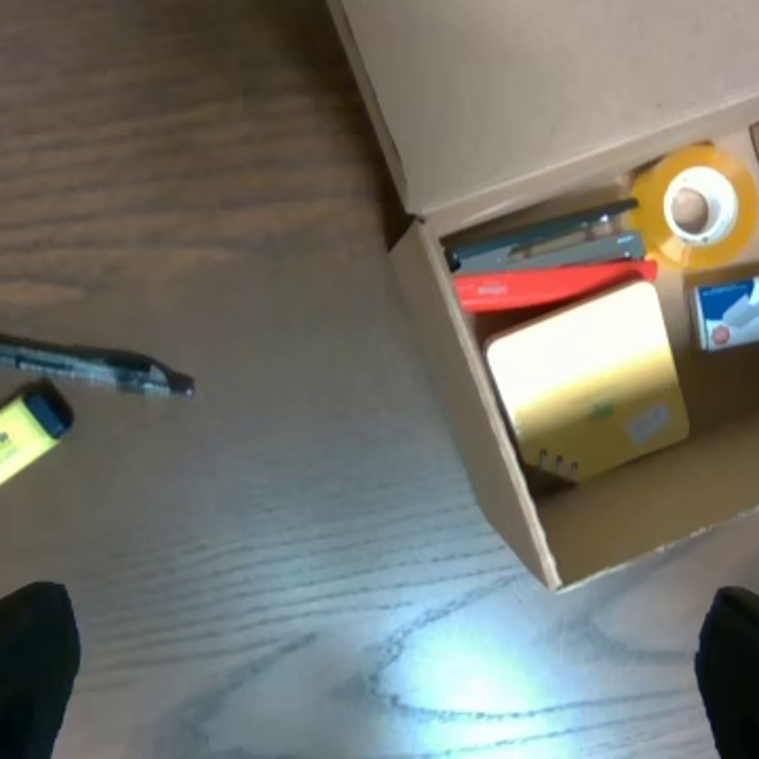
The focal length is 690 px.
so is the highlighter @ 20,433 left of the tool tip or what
yes
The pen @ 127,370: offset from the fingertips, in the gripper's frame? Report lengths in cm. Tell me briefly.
It's 11.3cm to the left, 5.8cm down and 20.4cm forward.
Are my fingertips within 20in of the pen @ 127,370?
yes
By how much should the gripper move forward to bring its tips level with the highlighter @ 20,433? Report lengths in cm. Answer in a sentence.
Ignoring sideways offset, the highlighter @ 20,433 is ahead of the fingertips along the tool axis by 18.3cm.
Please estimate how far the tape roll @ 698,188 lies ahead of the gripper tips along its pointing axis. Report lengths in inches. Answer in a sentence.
The gripper's remaining advance to be level with the tape roll @ 698,188 is 9.9in.
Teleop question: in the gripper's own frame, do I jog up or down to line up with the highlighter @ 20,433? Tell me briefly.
Move the gripper down.
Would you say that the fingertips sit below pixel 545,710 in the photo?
No.
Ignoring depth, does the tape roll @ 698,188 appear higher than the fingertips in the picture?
Yes.
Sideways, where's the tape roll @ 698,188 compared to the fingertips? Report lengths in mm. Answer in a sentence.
The side offset from the fingertips to the tape roll @ 698,188 works out to 146mm to the right.
